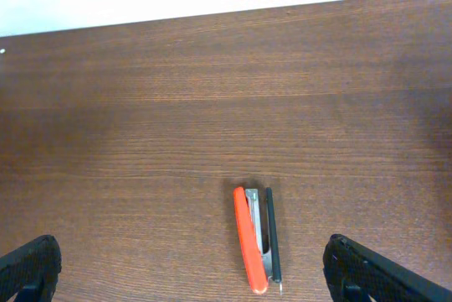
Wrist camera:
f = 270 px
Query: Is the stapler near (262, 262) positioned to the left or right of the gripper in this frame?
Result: Right
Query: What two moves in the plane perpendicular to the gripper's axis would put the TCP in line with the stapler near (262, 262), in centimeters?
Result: 6.7cm right; 14.1cm down
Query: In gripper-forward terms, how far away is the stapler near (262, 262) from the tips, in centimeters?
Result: 11.9cm
